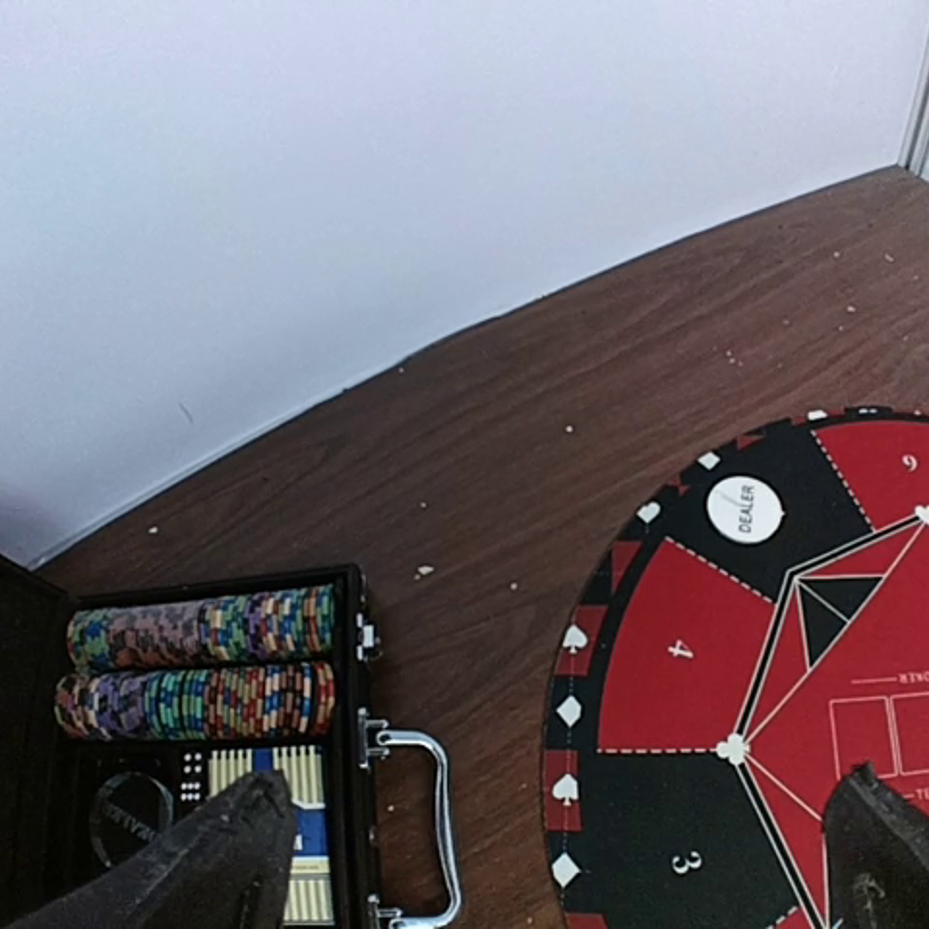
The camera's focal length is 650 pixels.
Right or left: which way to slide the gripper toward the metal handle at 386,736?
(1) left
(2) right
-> 1
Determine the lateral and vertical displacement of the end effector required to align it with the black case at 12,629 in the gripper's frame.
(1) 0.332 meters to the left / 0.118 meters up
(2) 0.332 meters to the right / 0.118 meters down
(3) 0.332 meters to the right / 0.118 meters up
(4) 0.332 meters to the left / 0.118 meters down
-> 4
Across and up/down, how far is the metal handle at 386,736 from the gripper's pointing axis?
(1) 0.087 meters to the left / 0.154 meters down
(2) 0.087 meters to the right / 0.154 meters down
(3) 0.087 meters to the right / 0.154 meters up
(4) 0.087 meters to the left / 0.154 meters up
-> 1
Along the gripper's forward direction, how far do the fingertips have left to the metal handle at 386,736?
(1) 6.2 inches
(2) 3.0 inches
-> 1
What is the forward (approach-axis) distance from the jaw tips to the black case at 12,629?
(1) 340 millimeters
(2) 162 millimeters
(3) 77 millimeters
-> 2
